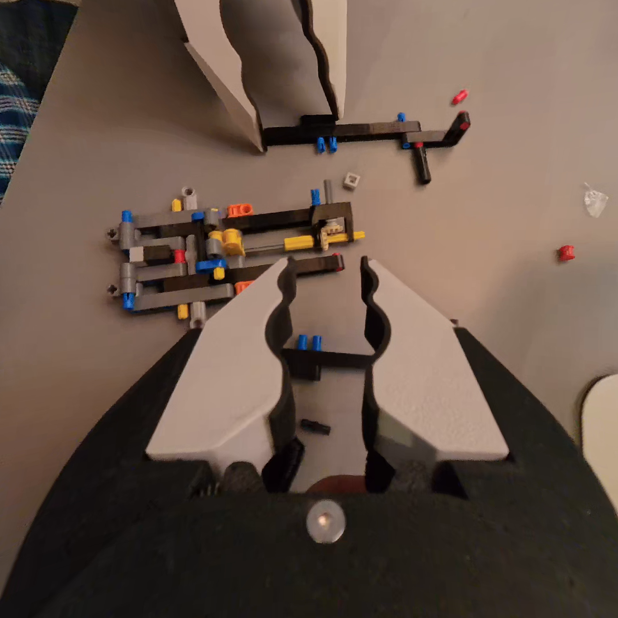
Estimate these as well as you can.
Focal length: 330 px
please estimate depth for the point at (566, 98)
It's about 22.1 centimeters away.
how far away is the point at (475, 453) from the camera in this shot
6.2 centimeters from the camera.
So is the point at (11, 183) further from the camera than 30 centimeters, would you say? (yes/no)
no
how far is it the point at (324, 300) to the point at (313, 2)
It comes to 15.3 centimeters.
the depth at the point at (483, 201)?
Its depth is about 20.7 centimeters.
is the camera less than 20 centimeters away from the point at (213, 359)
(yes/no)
yes
